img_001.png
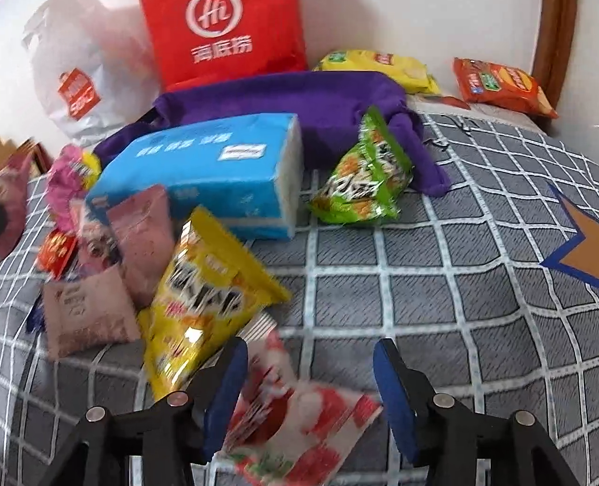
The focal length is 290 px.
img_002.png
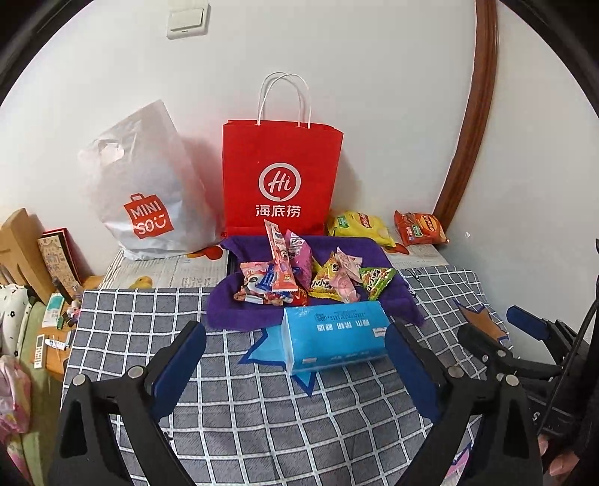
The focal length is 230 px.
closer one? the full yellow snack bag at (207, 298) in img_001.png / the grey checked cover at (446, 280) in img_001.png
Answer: the full yellow snack bag
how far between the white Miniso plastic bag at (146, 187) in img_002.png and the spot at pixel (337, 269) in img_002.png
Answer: 37.8cm
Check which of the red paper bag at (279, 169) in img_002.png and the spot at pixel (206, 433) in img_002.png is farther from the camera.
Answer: the red paper bag at (279, 169) in img_002.png
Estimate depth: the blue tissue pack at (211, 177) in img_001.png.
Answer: 15.7cm
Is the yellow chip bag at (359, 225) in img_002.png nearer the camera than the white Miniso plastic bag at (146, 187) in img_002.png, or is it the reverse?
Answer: the white Miniso plastic bag
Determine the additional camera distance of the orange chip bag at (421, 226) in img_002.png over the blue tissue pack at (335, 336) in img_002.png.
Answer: 34.0cm
